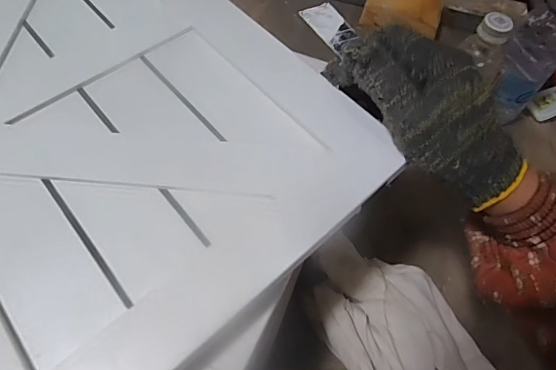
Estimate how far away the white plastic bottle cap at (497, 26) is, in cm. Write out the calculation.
Edges: (503, 13), (485, 42)
Actual size: about 3.7 cm
Apparent size = sqrt((503 - 485)^2 + (42 - 13)^2) = 34 px
Focal length: about 420 px
Depth = focal length * actual size / apparent size = 420 * 3.7 / 34 = 45.7 cm
